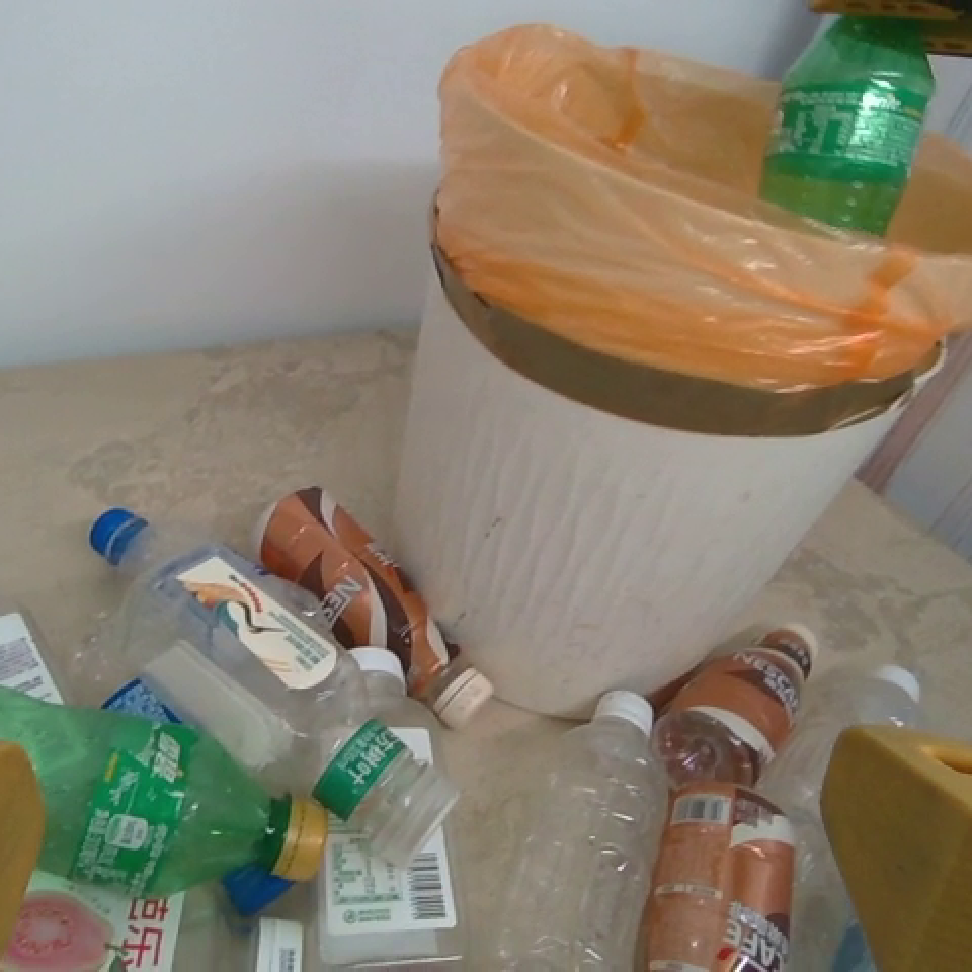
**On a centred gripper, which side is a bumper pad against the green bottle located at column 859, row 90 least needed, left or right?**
left

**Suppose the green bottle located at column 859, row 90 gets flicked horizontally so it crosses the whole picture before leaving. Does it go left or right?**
left

